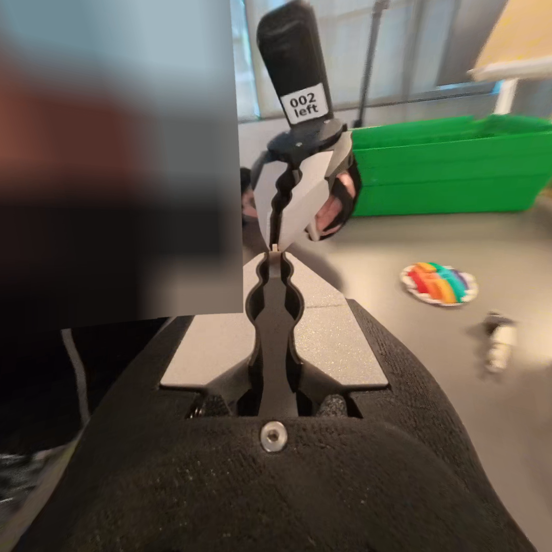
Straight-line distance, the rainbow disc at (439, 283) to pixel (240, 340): 22.5 cm.
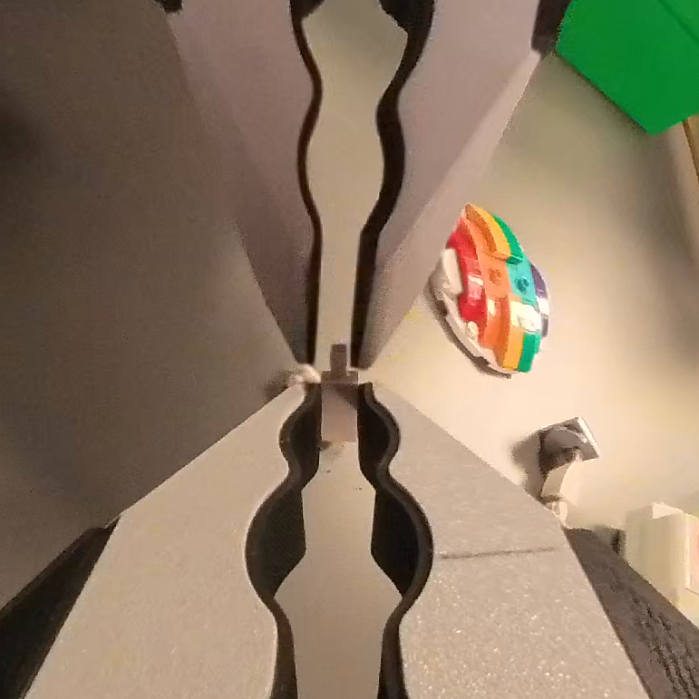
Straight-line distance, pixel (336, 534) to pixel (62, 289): 8.8 cm.
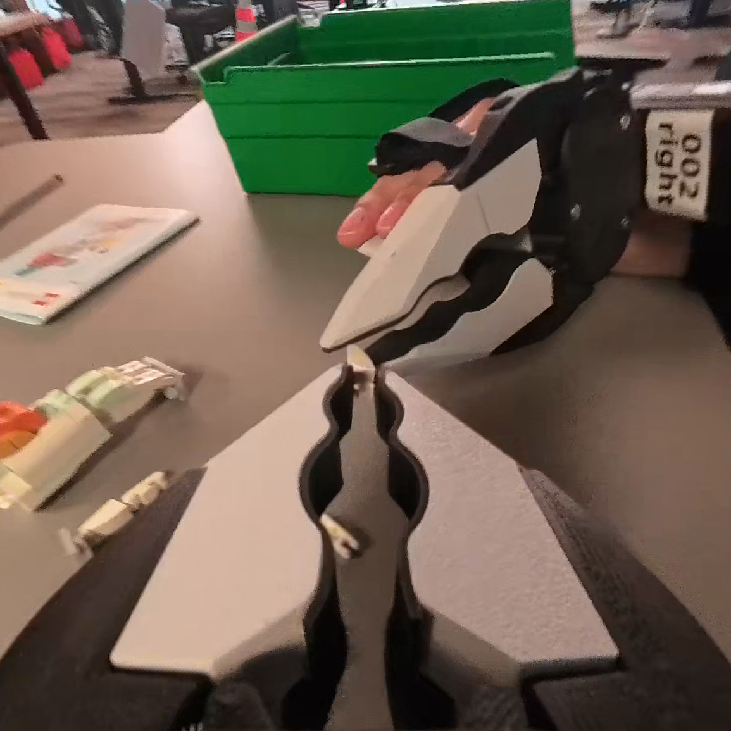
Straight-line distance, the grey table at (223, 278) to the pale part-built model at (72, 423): 18.1 cm.
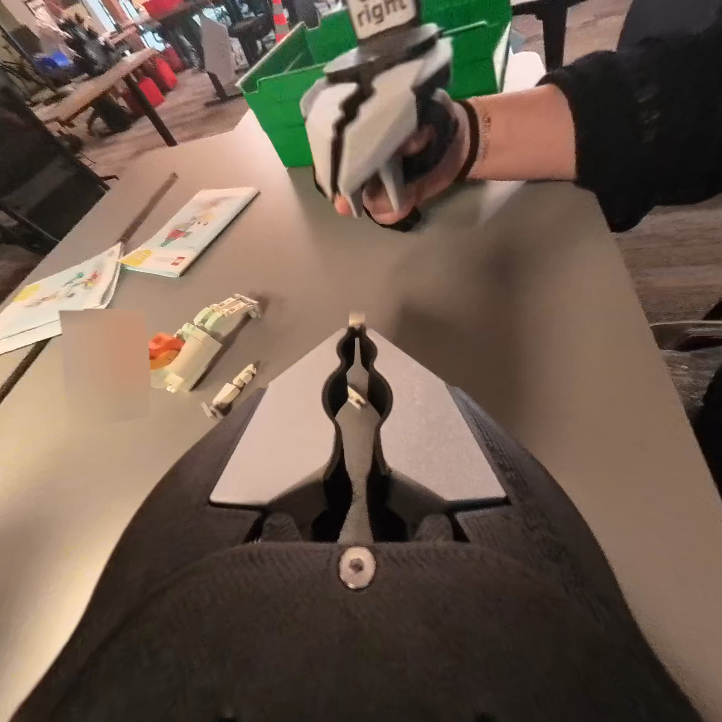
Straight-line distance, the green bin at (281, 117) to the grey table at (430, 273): 30.0 cm.
